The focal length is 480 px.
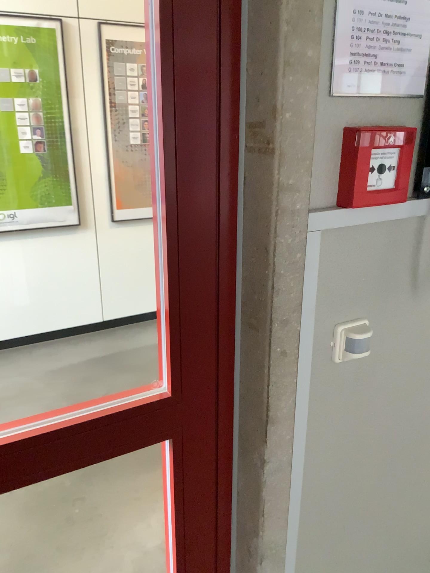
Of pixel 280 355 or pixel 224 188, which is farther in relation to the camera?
pixel 280 355

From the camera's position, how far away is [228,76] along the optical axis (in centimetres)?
75

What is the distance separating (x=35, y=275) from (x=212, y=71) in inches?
110

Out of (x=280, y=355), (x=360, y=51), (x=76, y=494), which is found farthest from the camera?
(x=76, y=494)

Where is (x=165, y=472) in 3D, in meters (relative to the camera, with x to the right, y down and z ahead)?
(-0.10, 0.38, 0.96)

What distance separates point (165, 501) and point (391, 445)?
59cm

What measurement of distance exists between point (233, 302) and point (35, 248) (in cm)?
265

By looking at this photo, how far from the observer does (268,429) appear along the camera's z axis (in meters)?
0.92

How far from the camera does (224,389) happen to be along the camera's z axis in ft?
2.92

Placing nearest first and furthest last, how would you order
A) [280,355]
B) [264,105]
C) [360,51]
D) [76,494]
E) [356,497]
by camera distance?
[264,105] → [360,51] → [280,355] → [356,497] → [76,494]

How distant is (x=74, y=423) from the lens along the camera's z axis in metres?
0.81

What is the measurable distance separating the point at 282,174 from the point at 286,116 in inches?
3.6

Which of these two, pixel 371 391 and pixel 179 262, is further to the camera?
pixel 371 391

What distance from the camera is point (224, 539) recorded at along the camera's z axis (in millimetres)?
1031

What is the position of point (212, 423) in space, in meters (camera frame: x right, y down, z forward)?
(0.00, 0.28, 0.92)

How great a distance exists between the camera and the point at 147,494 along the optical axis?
2178 mm

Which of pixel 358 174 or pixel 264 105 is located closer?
pixel 264 105

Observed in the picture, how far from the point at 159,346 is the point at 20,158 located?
263 cm

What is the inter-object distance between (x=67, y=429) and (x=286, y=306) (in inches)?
17.3

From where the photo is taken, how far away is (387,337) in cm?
105

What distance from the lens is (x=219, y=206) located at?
0.80 m

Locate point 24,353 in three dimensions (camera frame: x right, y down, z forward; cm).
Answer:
(-129, 50, 325)

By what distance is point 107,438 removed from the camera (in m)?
0.85
